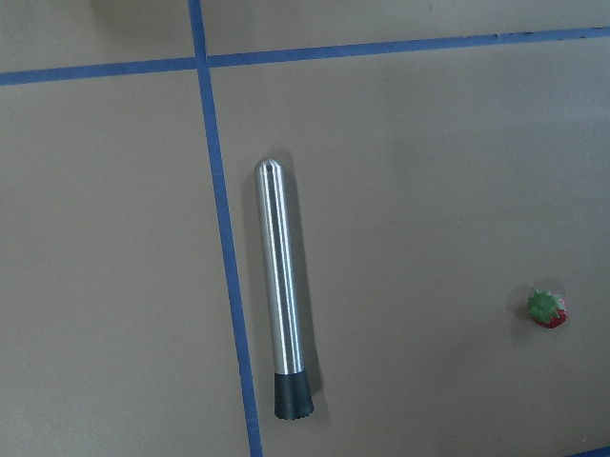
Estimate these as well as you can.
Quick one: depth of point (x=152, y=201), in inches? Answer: Its depth is about 14 inches.
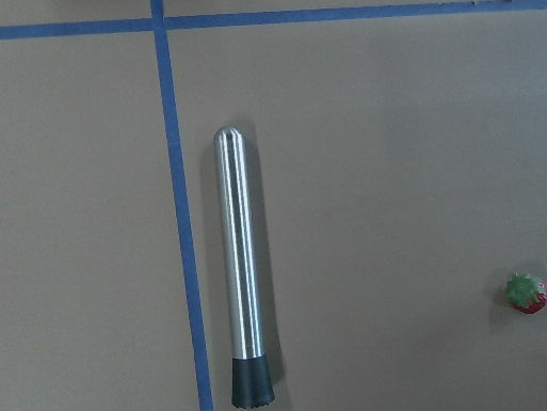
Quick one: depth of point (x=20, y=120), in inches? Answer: Its depth is about 15 inches.
